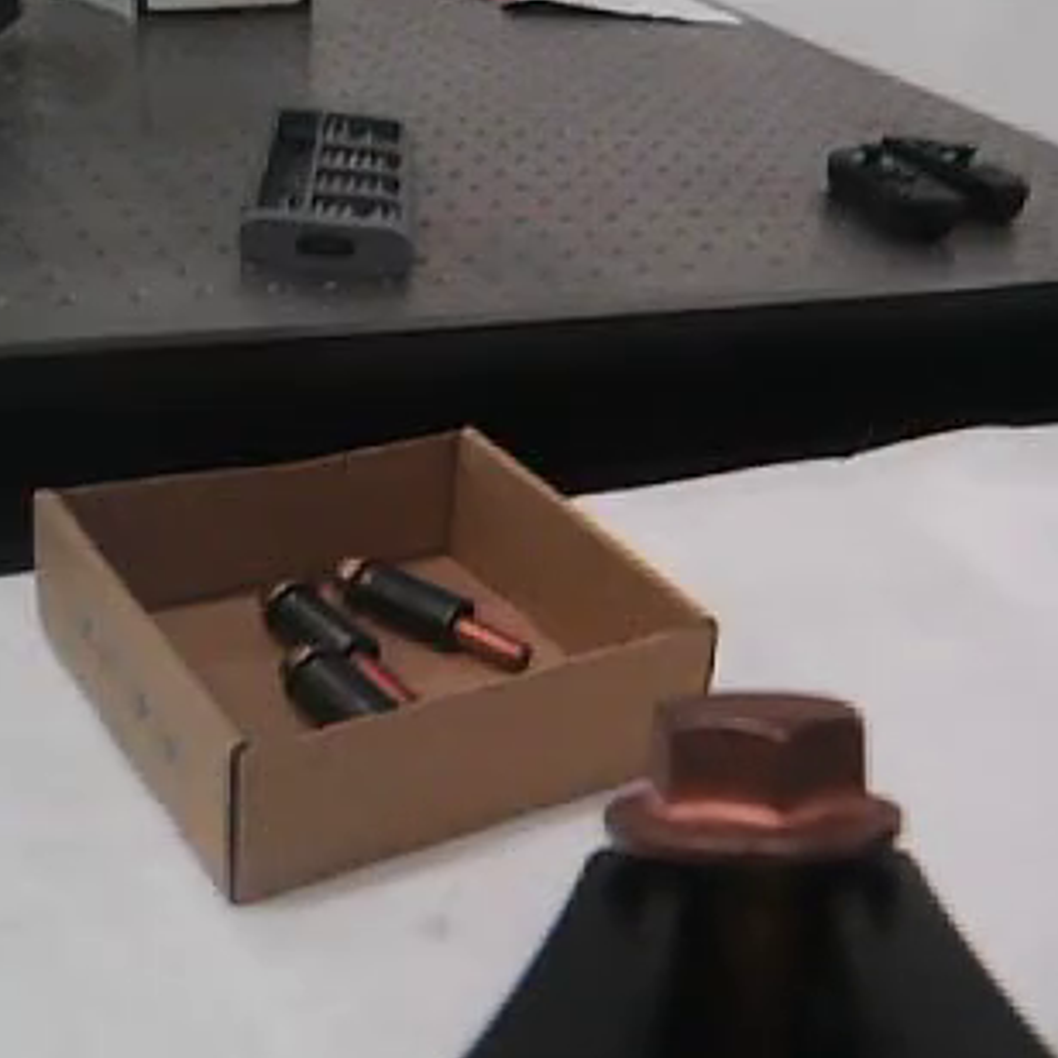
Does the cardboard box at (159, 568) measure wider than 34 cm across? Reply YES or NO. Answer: NO
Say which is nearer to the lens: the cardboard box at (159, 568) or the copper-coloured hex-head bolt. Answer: copper-coloured hex-head bolt
